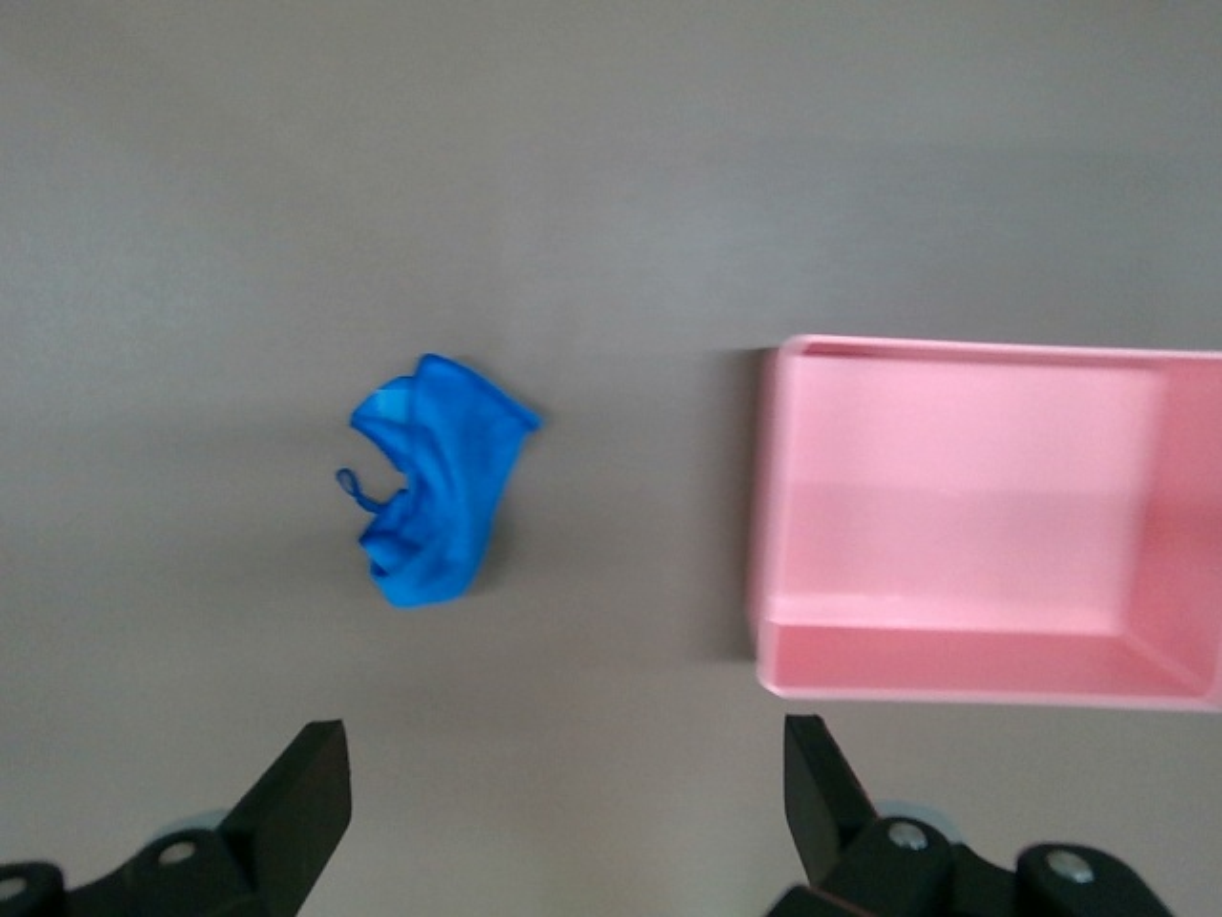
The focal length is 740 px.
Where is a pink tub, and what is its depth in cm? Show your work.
Location: (990, 516)
Edge pixels: (984, 699), (994, 346)
Span in the image = √((994 - 984)² + (699 - 346)²) = 353 px
Real span ≈ 25.5 cm
Distance from the camera = focal length · real span / span in the image = 740 · 25.5 / 353 = 53.5 cm
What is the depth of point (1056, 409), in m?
0.56
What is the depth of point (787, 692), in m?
0.49
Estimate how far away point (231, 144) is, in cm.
53.2
